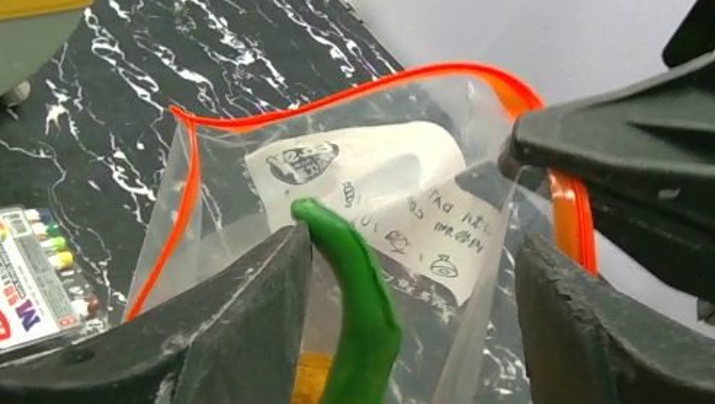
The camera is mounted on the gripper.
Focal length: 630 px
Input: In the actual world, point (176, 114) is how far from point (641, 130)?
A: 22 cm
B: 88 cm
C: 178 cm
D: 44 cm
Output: D
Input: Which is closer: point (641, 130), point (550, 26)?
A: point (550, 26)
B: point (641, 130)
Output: B
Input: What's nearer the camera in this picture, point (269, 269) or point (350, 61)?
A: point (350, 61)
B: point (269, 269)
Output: B
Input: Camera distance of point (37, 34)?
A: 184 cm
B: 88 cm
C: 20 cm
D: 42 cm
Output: D
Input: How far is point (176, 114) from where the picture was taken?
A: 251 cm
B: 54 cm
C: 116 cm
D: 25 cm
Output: B
